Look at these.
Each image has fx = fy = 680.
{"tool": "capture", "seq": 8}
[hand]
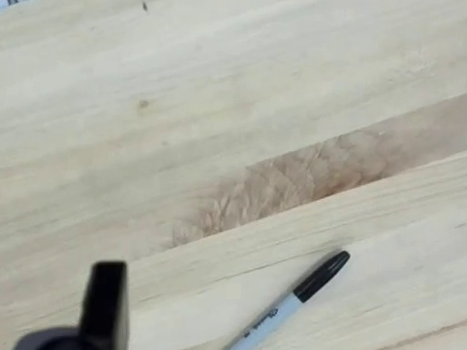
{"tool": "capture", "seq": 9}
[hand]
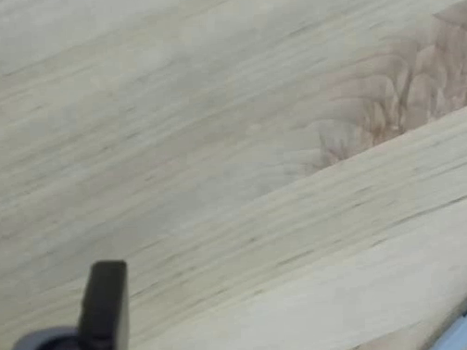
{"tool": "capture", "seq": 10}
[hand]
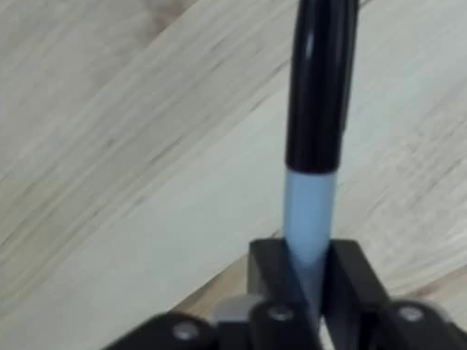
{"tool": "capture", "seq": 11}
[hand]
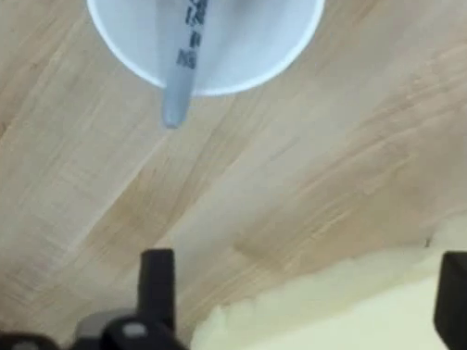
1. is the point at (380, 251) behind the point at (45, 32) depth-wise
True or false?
True
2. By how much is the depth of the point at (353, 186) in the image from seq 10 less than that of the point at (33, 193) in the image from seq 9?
5.2 cm
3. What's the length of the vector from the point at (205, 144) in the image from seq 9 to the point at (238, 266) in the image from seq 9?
6.0 cm
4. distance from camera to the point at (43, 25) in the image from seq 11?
38.5 cm
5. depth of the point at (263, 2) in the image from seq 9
30.2 cm
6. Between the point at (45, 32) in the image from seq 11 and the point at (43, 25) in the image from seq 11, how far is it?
0.4 cm
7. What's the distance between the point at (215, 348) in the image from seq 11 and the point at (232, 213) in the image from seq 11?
10.9 cm
